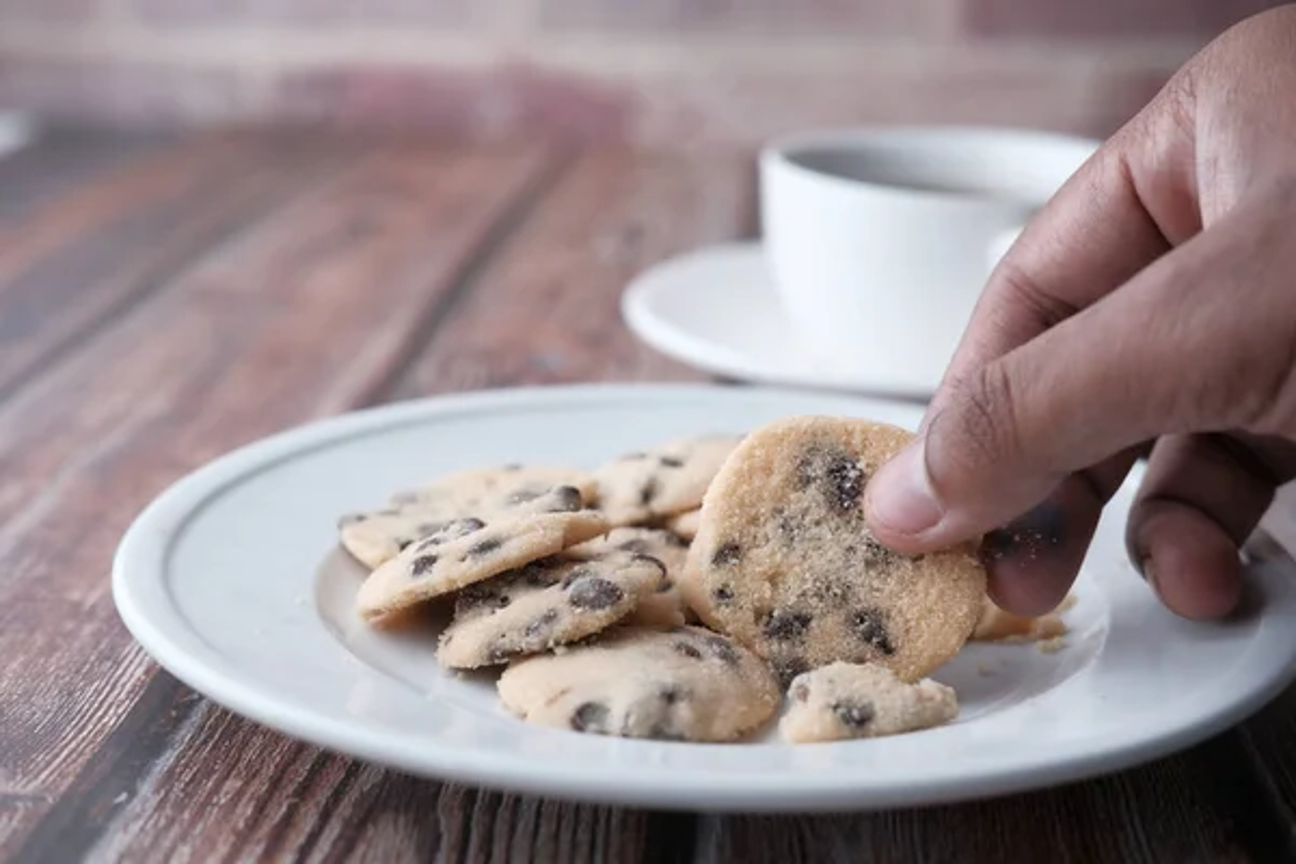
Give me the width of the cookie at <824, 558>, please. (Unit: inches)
approximately 2.2 in
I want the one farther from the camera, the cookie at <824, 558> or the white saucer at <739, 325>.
the white saucer
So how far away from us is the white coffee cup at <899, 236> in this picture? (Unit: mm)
approximately 645 mm
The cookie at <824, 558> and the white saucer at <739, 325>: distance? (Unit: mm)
approximately 211 mm
